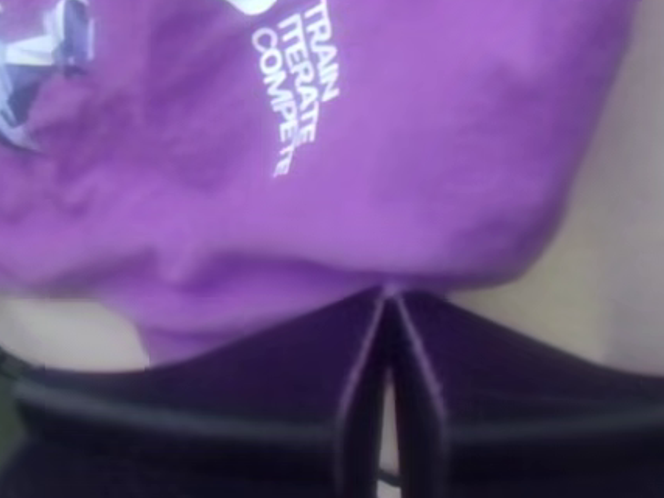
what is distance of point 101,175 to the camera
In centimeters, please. Depth: 17.6 cm.
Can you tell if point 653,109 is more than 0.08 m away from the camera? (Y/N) Y
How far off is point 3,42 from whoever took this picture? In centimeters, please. It's about 15.9 cm away.
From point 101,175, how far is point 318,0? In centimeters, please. 10.7 cm
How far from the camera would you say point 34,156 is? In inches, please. Its depth is about 7.4 in.
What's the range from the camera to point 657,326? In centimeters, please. It's 15.4 cm away.
